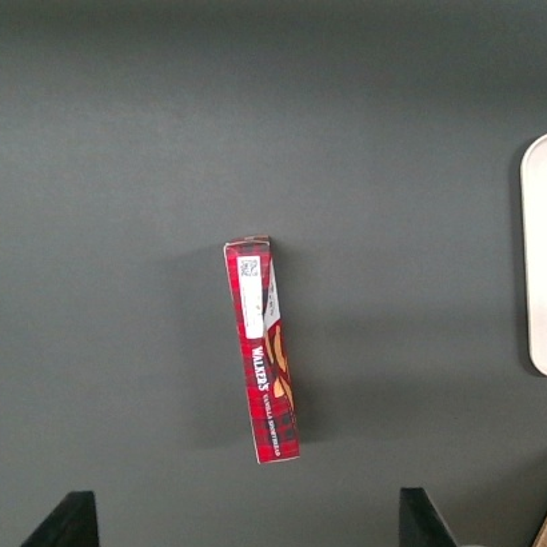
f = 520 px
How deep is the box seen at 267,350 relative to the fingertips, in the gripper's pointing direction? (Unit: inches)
about 12 inches
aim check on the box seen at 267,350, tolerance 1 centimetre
no
